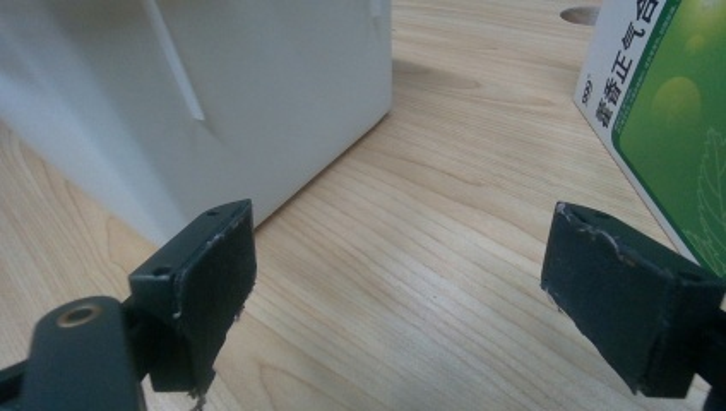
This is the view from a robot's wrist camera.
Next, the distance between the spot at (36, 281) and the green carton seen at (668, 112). 281 millimeters.
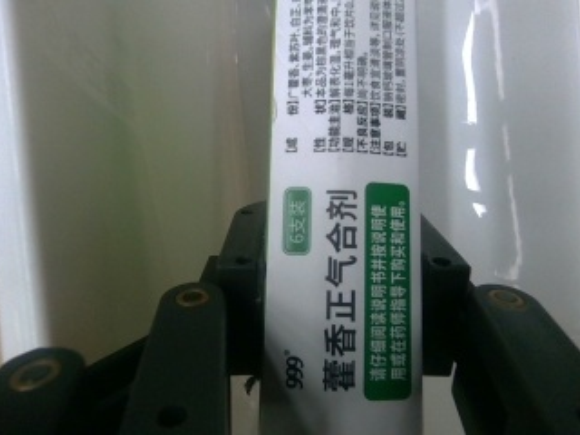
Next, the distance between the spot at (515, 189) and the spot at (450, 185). 29 millimeters.
